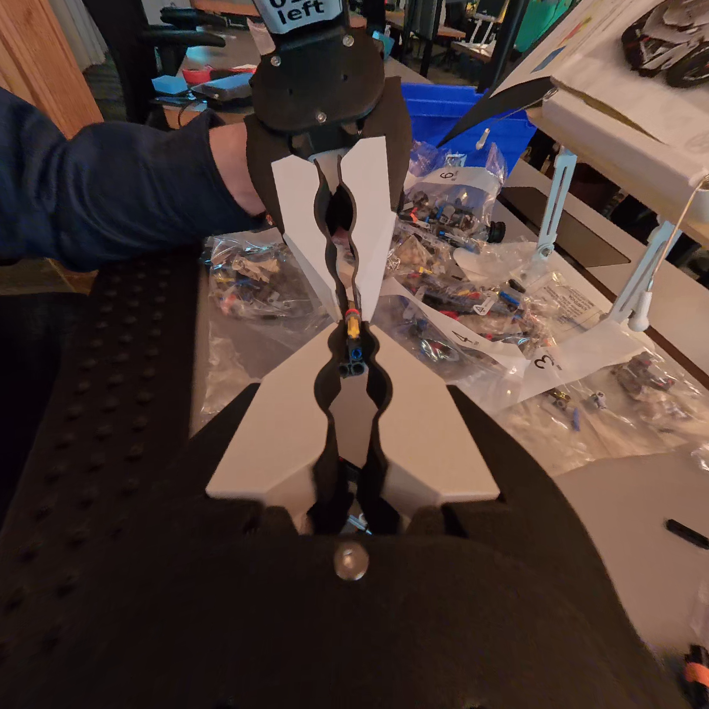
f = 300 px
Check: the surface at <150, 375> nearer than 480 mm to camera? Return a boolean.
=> true
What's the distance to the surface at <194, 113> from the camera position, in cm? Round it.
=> 59 cm
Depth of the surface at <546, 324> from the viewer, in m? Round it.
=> 0.33 m
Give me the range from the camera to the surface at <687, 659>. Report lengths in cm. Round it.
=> 17 cm
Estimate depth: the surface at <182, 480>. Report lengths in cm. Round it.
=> 7 cm
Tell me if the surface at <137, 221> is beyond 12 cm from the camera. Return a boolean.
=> true
